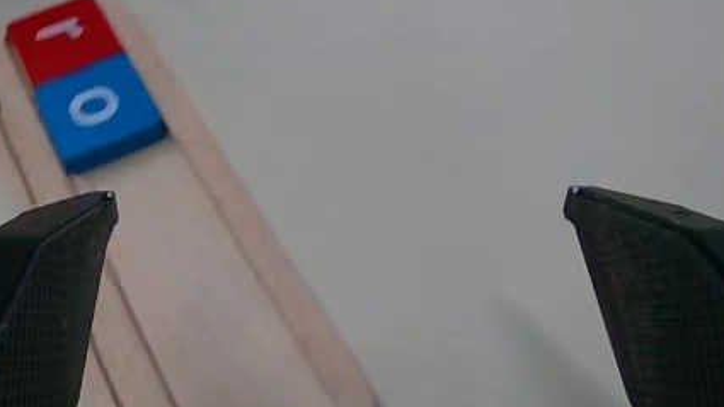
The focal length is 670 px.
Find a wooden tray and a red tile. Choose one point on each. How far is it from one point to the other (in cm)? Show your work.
Wooden tray: pixel (225, 384), depth ≈ 15.8 cm
Red tile: pixel (58, 40), depth ≈ 21.7 cm
Difference across the image ≈ 10.8 cm
Depth difference = 21.7 − 15.8 = 5.9 cm
Distance = √(difference across the image² + depth difference²) = √(10.8² + 5.9²) = 12.3 cm
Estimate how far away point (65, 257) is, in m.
0.081
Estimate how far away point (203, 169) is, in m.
0.192
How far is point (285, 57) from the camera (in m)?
0.221
